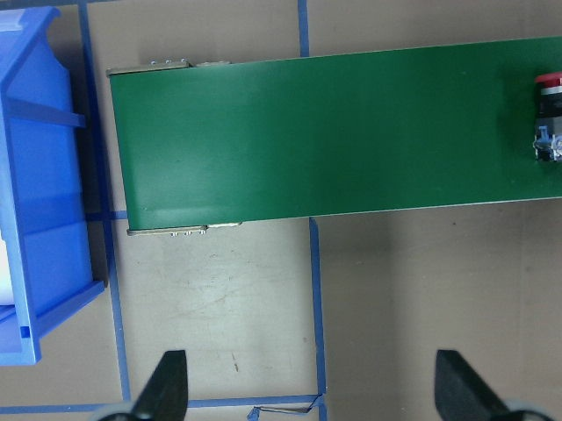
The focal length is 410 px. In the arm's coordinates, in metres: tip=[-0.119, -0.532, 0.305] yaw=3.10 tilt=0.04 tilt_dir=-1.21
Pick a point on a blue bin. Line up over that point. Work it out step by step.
Blue bin: pixel (44, 231)
Going straight down, the gripper lands at: (300, 241)
Offset right in the picture: about -0.243 m
Offset up in the picture: about 0.027 m
Picture right, in the arm's axes = (cos(yaw), sin(yaw)) = (cos(3.10), sin(3.10)) = (-0.999, 0.042)
Picture up, in the arm's axes = (-sin(yaw), cos(yaw)) = (-0.042, -0.999)
Move = offset right * picture right + offset up * picture up = -0.243 * (-0.999, 0.042) + 0.027 * (-0.042, -0.999) = (0.242, -0.037) m
Goal = tip + move = (-0.119, -0.532) + (0.242, -0.037) = (0.123, -0.569) m
Length of the move = sqrt(0.242^2 + (-0.037)^2) = 0.245 m
Lined up before moving (within 0.02 m)? 0.245 >= 0.02, so no
